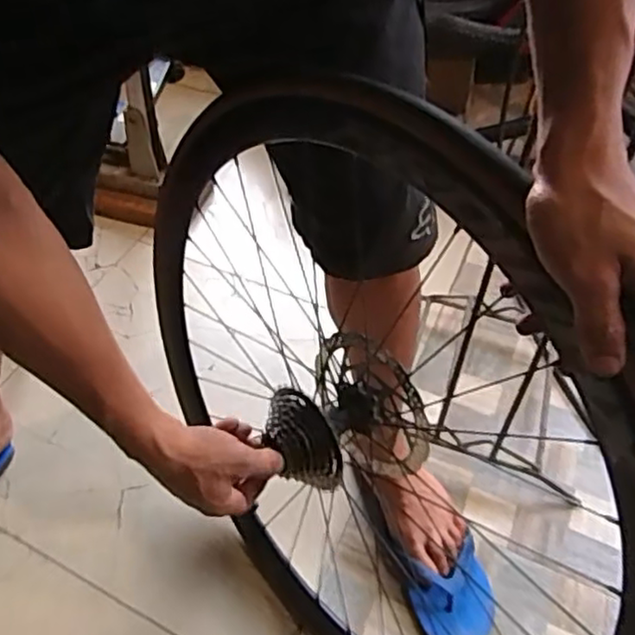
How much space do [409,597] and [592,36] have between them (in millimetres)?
708

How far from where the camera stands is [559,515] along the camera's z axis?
989 mm

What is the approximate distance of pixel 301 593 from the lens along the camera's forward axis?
0.826 meters

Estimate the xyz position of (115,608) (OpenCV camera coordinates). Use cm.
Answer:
(-26.4, 37.2, 84.3)

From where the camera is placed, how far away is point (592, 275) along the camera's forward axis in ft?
1.226

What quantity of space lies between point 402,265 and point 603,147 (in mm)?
341

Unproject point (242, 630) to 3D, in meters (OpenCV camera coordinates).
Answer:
(-0.101, 0.390, 0.847)

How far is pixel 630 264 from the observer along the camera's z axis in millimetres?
377

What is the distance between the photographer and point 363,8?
20.90 inches

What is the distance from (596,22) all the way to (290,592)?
70.4 centimetres

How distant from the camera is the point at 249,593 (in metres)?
0.882

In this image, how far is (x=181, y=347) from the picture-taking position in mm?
875

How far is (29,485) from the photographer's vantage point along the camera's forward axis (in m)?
0.956

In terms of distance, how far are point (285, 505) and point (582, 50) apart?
654mm

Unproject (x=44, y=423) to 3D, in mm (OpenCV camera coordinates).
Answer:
(-442, 170, 1024)

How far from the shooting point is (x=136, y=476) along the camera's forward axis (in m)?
0.969

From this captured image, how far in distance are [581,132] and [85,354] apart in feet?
1.085
